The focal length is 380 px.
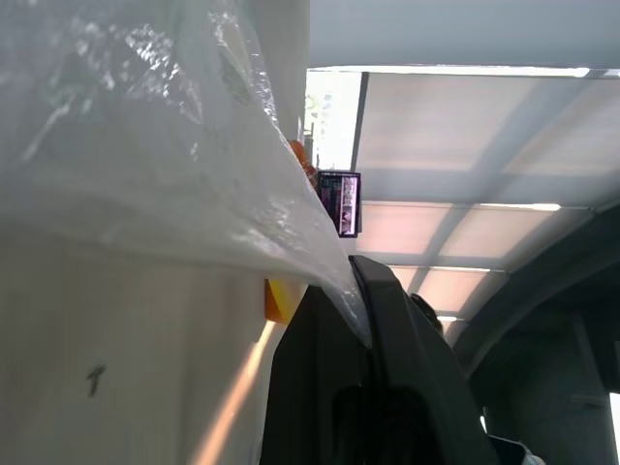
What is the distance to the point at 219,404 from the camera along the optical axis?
0.244m

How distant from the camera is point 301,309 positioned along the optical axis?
0.247 ft

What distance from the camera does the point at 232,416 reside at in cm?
27.6

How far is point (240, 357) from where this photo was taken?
296mm

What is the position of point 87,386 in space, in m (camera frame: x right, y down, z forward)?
(-0.062, 0.043, 0.106)

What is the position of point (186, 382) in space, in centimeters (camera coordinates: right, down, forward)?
(-5.9, 7.1, 18.3)

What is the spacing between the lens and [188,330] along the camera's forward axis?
182 mm

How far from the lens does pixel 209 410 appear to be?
0.223 m

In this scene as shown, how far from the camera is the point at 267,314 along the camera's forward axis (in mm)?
388

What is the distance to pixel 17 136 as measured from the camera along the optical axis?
7.9 centimetres

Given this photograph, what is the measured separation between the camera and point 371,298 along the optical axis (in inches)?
2.83
